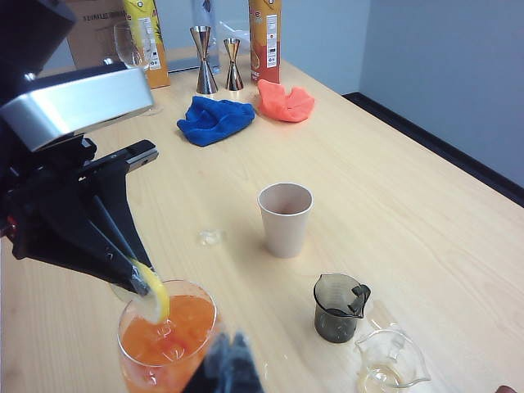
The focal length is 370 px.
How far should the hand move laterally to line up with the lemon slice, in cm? left: 6.8 cm
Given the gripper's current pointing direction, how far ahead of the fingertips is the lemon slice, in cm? roughly 10.6 cm
